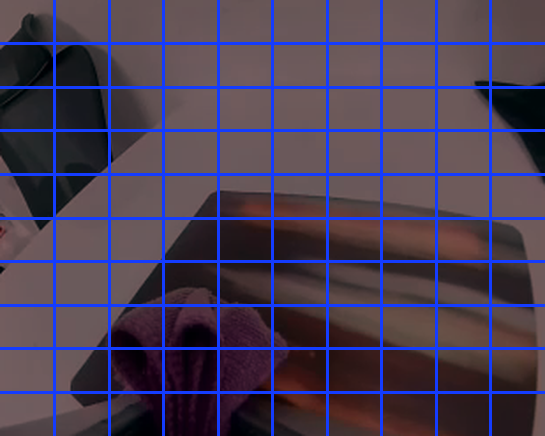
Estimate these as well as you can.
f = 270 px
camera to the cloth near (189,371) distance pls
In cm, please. Approximately 7.7cm.
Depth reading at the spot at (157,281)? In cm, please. Approximately 17.6cm.
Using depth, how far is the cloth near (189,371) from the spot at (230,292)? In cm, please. Approximately 8.1cm.
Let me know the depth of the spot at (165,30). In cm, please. Approximately 44.4cm.
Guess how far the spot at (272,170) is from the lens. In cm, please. Approximately 25.9cm.
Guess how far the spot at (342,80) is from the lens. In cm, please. Approximately 41.3cm.
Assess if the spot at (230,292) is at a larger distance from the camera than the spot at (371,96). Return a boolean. False
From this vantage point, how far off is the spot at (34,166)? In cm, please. Approximately 61.8cm.
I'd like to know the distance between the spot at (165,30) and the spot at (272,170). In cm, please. Approximately 41.6cm.
